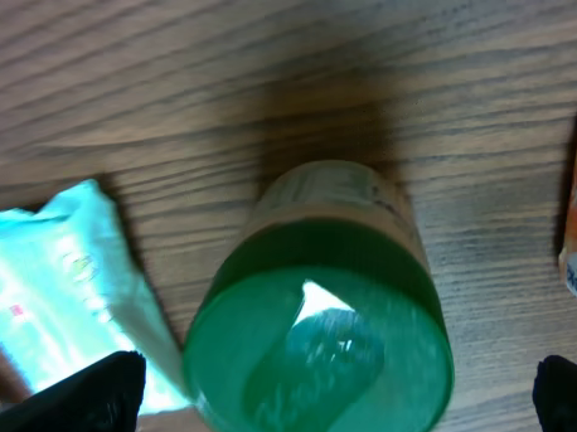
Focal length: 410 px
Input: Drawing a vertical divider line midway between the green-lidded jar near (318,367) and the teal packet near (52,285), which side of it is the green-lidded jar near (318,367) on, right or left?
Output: right
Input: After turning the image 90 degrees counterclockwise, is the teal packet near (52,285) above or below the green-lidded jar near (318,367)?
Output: below
